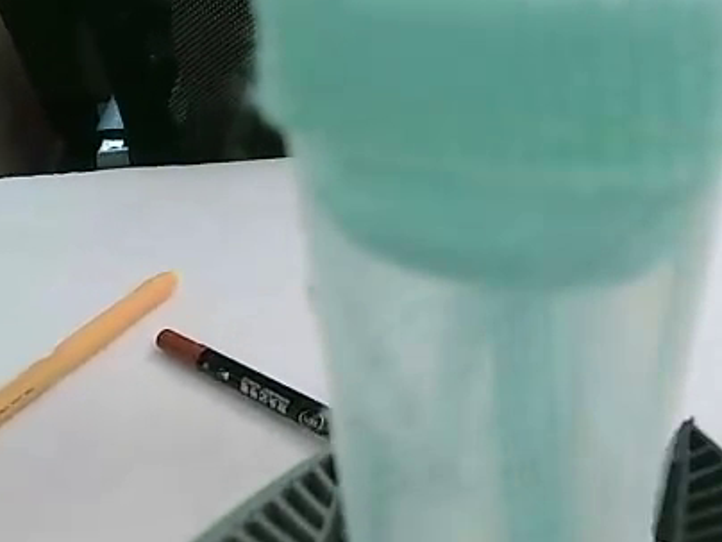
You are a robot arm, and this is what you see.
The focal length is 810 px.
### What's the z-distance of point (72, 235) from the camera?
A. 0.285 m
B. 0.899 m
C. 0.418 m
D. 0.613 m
C.

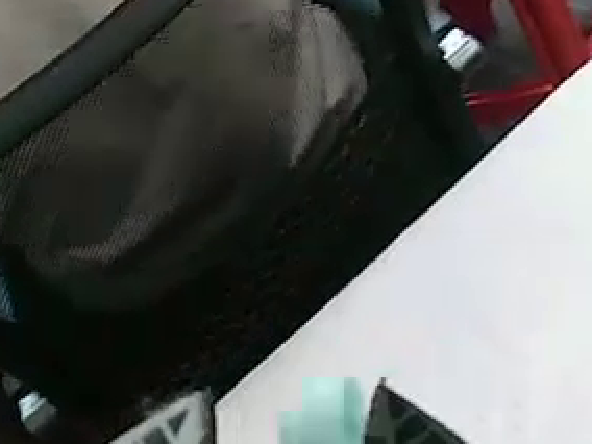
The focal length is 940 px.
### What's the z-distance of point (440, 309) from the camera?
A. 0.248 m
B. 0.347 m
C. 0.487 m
C.

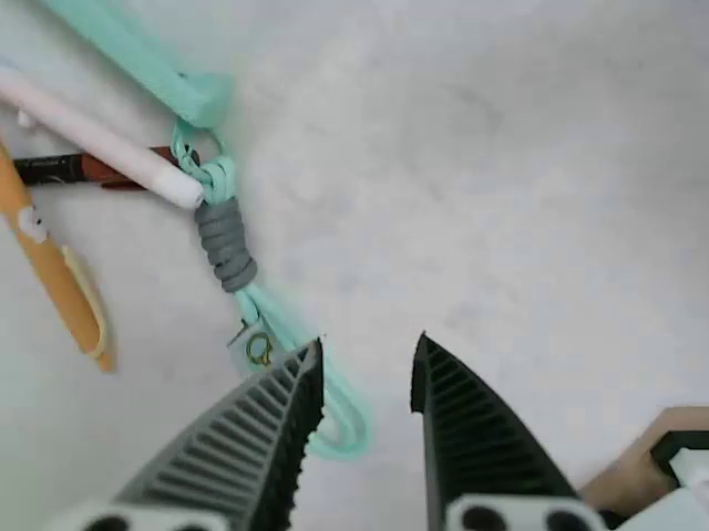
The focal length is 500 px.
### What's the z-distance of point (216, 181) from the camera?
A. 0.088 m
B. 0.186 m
B.

